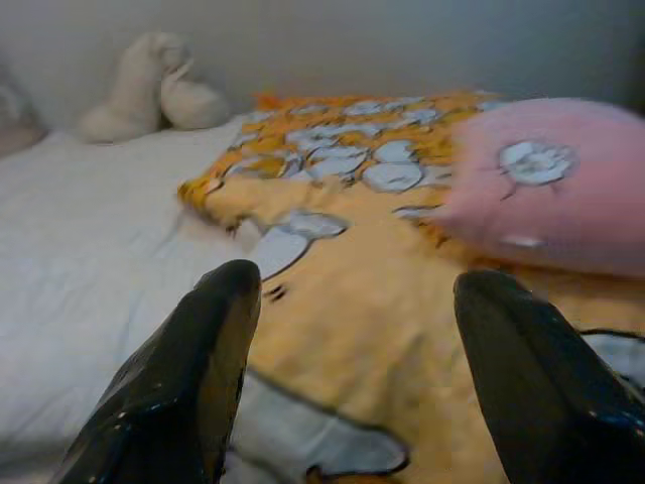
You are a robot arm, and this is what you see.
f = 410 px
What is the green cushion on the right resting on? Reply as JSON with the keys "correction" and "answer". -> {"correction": "The cushion on the right is pink, not green.", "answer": "a yellow-orange printed cloth"}
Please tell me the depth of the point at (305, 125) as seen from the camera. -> approx. 1185 mm
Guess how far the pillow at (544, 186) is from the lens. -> approx. 403 mm
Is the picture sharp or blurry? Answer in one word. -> Blurry
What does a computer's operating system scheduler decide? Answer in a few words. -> Which task runs next
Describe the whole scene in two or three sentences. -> Two dark gripper fingers reach over a bed with a white sheet and a yellow-orange cloth printed with pale, black-outlined cartoon shapes. A pink cushion with a pale printed patch rests on the right, and a beige, soft-looking object sits at the back left. A plain greyish wall is behind them.
